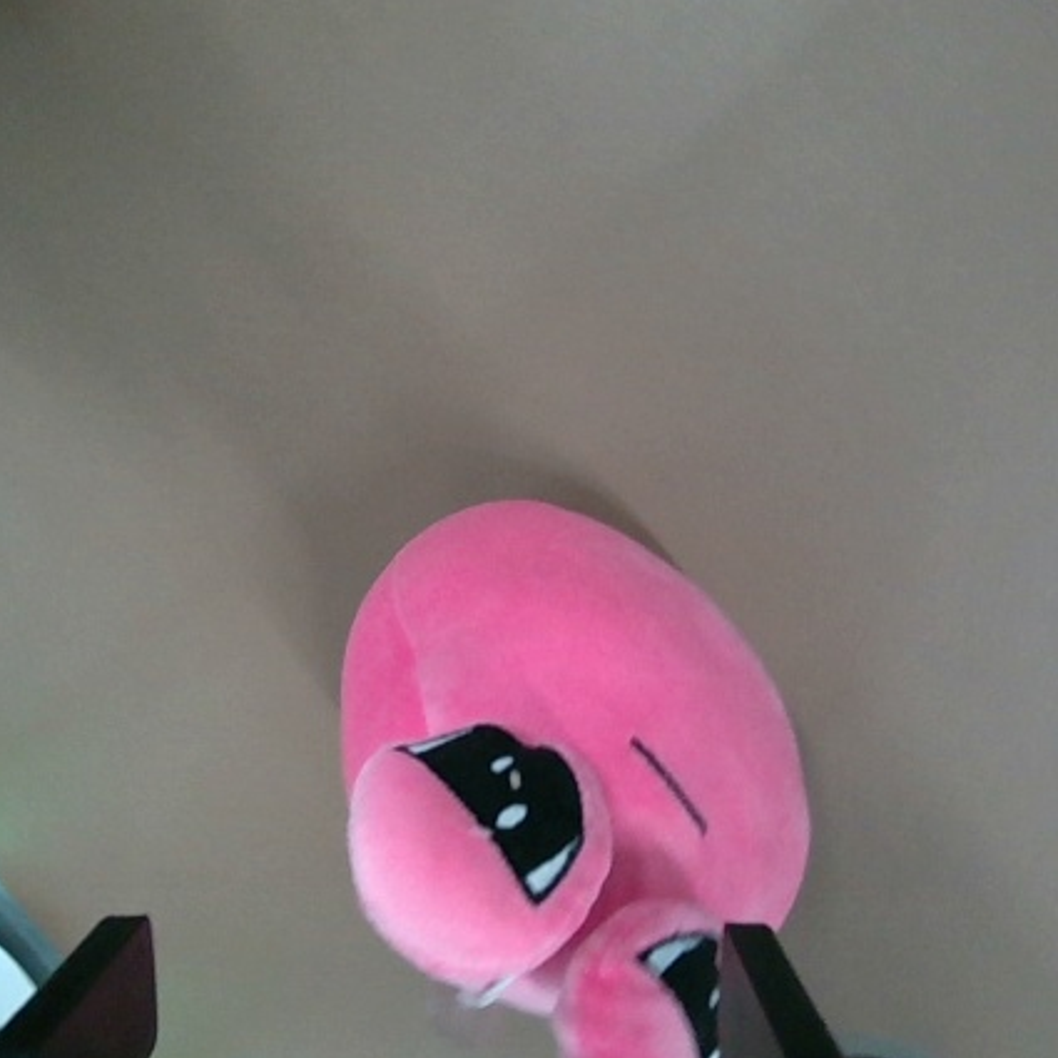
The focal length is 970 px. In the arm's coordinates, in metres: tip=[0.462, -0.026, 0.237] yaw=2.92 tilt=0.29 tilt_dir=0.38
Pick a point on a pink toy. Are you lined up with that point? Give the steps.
Pink toy: at (573, 777)
Where the gripper would land: (526, 782)
Error right in the picture ≈ 0.009 m
Error up in the picture ≈ -0.003 m
Picture right, in the arm's axes = (cos(yaw), sin(yaw)) = (cos(2.92), sin(2.92)) = (-0.976, 0.220)
Picture up, in the arm's axes = (-sin(yaw), cos(yaw)) = (-0.220, -0.976)
Move = error right × picture right + error up × picture up = 0.009 × (-0.976, 0.220) + (-0.003) × (-0.220, -0.976) = (-0.008, 0.005) m
New position = tip + move = (0.462, -0.026) + (-0.008, 0.005) = (0.454, -0.021) m
Distance to move = √((-0.008)² + 0.005²) = 0.009 m
Lined up (within 0.02 m)? 0.009 < 0.02, so yes
